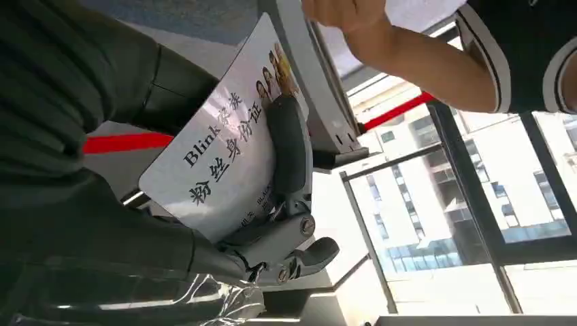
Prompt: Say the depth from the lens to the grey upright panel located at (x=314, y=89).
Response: ~129 cm

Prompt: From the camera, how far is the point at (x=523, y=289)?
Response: ~274 cm

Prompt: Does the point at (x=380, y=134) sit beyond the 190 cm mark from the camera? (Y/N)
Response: Y

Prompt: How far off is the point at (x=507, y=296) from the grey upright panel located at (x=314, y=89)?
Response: ~297 cm

